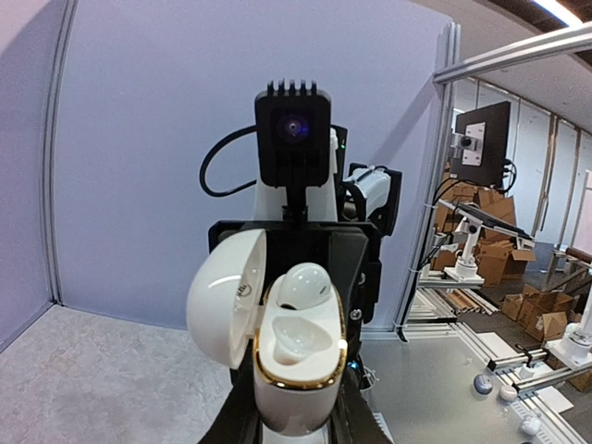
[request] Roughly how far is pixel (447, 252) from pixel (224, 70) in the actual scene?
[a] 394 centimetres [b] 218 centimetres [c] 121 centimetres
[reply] [c]
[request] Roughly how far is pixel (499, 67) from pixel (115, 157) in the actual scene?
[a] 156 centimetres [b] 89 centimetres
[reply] [b]
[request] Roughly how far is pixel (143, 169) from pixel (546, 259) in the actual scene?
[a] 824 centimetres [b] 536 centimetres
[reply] [b]
